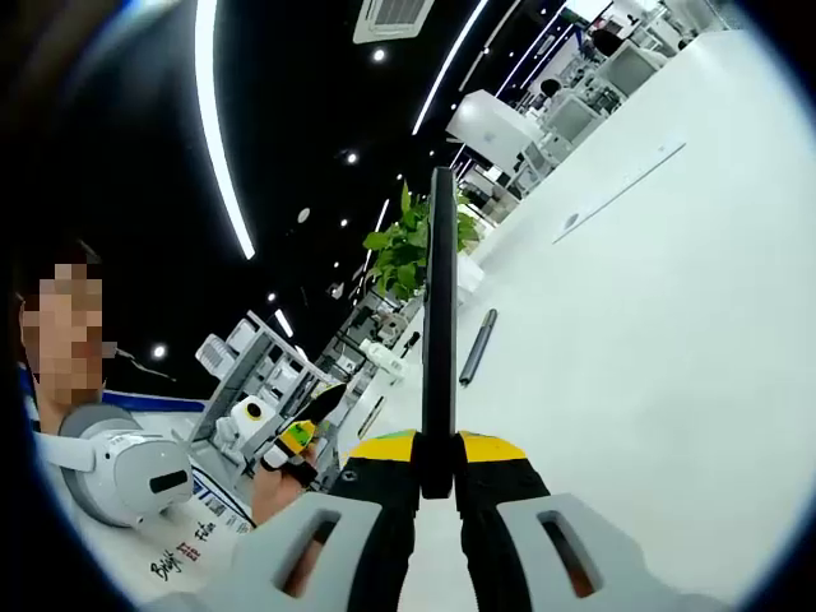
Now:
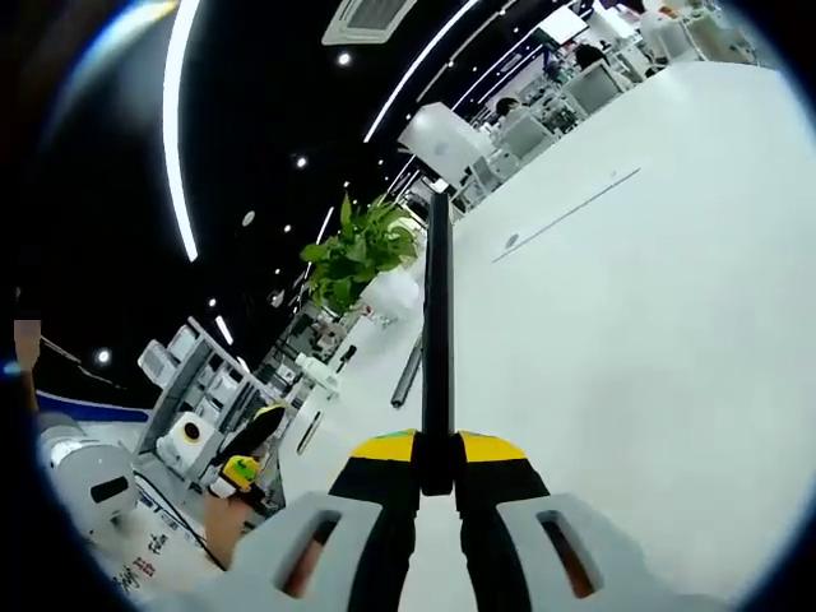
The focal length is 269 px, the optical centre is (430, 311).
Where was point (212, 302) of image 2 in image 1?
[271, 297]
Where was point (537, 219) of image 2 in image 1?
[593, 199]
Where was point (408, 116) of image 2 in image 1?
[453, 106]
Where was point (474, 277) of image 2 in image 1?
[537, 258]
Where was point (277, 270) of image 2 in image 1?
[336, 264]
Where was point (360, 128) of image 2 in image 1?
[406, 121]
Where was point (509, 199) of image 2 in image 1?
[563, 182]
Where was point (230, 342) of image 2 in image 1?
[290, 334]
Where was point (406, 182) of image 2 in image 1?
[459, 172]
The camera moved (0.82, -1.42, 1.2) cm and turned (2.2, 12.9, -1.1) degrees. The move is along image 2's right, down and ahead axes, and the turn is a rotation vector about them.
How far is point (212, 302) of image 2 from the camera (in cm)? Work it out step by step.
Match in image 1: (271, 297)
Lens distortion: too large to triangulate
Depth by eye: about 304.7 cm
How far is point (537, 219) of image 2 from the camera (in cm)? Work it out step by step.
Match in image 1: (593, 199)
Lens distortion: too large to triangulate
Depth by eye: about 40.4 cm
